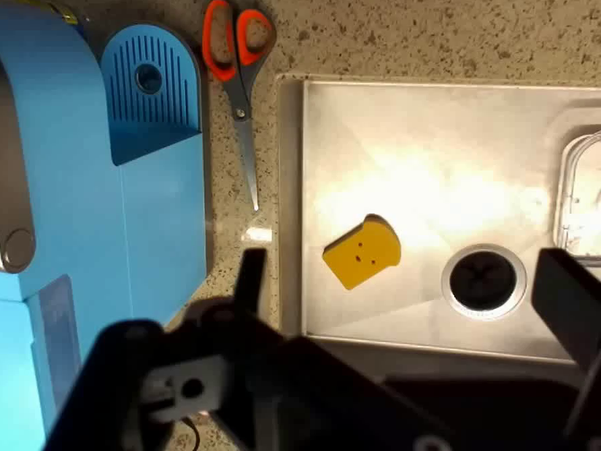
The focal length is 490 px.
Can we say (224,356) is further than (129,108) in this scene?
No

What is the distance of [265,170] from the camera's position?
535 mm

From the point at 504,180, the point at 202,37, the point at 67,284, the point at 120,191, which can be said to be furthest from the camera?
the point at 504,180

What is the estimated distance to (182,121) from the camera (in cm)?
50.4

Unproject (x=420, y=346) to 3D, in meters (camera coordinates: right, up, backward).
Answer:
(0.179, -0.181, -0.736)

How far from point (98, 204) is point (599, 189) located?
587 mm

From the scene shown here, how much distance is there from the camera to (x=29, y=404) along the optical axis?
12.39 inches

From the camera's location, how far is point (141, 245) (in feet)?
1.346

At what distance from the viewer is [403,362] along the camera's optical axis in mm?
716

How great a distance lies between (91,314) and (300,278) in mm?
396

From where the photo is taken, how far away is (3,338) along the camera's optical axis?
0.296 metres

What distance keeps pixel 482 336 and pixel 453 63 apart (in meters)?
0.421

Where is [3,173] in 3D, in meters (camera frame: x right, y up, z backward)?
(-0.145, 0.025, -0.245)

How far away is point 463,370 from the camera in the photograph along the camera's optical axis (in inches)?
27.44

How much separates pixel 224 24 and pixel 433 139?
0.299m

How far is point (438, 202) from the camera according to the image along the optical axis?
2.160 feet

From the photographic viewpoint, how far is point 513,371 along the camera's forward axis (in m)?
0.692

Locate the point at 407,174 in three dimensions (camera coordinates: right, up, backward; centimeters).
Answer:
(14.2, 6.7, -65.3)

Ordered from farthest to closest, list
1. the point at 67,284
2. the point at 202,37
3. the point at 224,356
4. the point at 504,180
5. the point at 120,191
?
the point at 504,180 → the point at 202,37 → the point at 120,191 → the point at 67,284 → the point at 224,356

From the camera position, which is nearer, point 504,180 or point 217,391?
point 217,391

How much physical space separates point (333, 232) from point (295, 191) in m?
0.092

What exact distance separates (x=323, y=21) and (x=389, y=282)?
38.0 cm

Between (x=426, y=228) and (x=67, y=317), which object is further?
(x=426, y=228)
